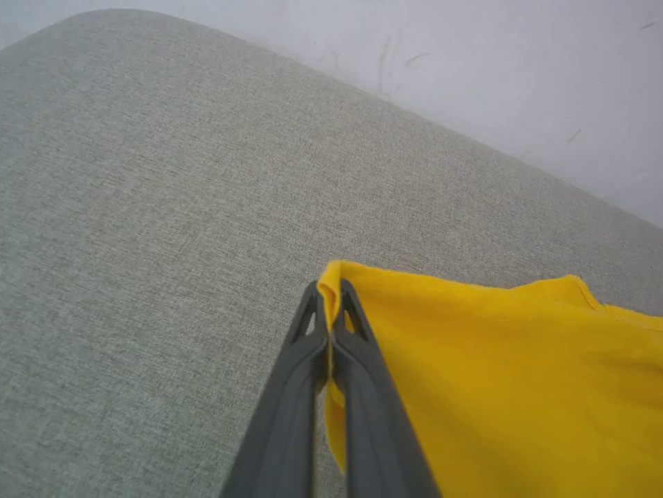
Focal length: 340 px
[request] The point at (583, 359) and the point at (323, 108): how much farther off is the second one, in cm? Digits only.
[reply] 11.0
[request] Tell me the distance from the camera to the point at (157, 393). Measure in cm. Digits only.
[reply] 14.3
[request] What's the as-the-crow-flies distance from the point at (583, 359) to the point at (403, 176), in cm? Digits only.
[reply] 16.1
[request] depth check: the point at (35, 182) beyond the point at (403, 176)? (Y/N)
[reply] N
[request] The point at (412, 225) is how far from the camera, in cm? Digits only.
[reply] 22.6
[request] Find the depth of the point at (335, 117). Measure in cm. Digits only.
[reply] 28.6
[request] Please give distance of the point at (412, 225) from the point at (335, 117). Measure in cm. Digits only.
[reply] 12.3
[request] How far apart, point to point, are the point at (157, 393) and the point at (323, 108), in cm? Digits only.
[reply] 24.1
